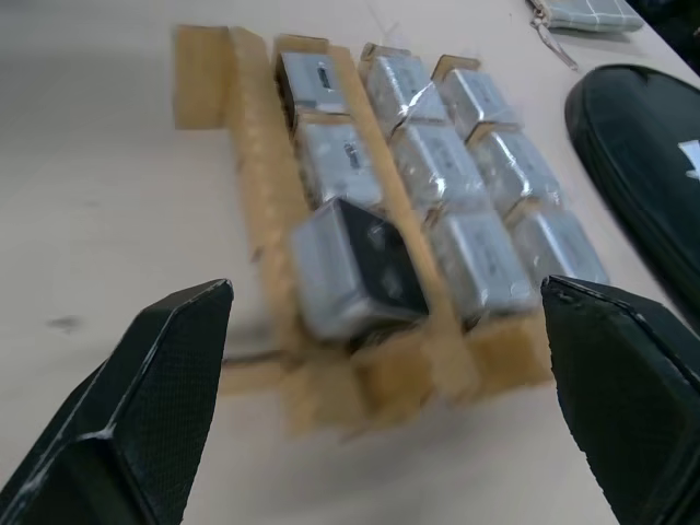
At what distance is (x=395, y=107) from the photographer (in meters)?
0.193

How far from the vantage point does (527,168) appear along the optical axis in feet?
0.646

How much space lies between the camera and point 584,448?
3.18 inches

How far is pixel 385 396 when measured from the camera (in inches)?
5.39

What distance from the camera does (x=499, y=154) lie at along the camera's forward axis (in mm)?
199

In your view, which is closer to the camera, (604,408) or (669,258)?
(604,408)

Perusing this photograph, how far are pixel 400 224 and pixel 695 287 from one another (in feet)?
0.602

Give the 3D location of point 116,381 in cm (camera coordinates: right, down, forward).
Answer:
(-3.2, 1.7, 6.1)

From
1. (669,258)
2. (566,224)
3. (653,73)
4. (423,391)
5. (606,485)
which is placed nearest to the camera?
(606,485)

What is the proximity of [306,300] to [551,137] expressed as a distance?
0.246 m

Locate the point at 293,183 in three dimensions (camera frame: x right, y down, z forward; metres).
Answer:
(-0.019, -0.030, 0.167)

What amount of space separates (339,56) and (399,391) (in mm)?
158

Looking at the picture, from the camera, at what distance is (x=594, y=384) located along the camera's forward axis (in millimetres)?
77

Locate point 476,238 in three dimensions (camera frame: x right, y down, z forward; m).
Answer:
(0.051, -0.008, 0.165)

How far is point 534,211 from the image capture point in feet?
0.610

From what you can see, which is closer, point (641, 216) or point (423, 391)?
point (423, 391)

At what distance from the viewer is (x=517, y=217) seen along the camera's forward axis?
0.611 feet

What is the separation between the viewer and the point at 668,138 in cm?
28.9

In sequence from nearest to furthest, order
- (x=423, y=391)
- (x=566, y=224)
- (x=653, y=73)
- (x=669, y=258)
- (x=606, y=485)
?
(x=606, y=485) → (x=423, y=391) → (x=566, y=224) → (x=669, y=258) → (x=653, y=73)

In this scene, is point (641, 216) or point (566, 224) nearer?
point (566, 224)

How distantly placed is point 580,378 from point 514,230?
0.113 m

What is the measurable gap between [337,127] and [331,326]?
8.7cm

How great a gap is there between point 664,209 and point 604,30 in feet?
0.787
